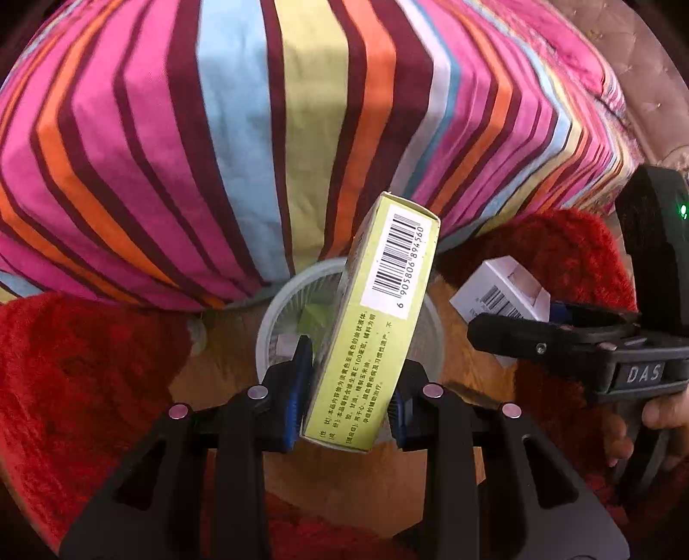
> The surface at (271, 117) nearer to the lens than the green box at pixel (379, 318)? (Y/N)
N
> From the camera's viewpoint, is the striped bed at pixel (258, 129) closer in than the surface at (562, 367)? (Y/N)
N
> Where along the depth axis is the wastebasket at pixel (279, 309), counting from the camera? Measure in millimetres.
307 mm
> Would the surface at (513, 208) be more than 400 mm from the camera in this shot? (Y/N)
N
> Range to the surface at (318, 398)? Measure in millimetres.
75 mm
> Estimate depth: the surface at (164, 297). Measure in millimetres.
234 mm
